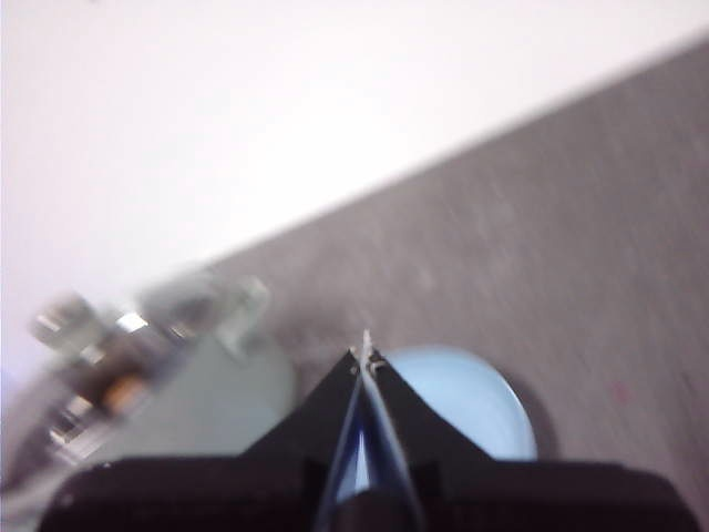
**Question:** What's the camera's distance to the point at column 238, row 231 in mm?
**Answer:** Approximately 984 millimetres.

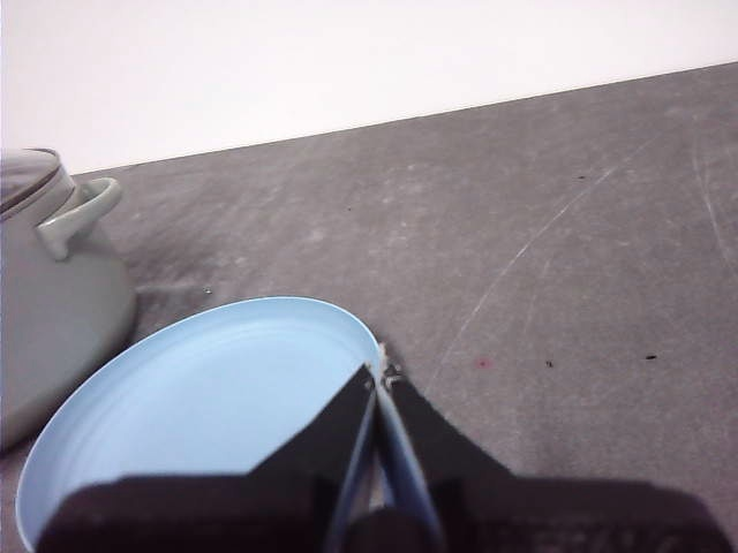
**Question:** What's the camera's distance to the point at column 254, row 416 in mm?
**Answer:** Approximately 306 millimetres.

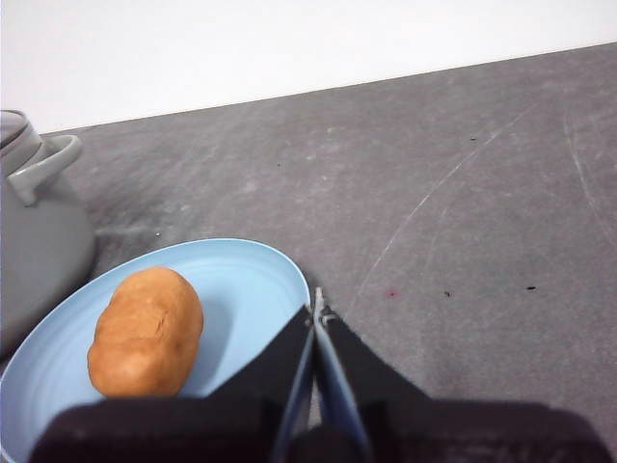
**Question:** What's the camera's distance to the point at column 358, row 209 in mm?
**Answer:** Approximately 413 millimetres.

